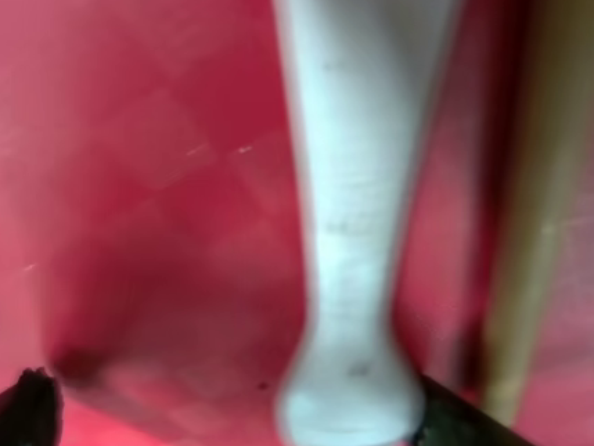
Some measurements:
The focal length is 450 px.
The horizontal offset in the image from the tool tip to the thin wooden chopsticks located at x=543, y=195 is 0.046 m right.
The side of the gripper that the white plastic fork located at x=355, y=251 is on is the right.
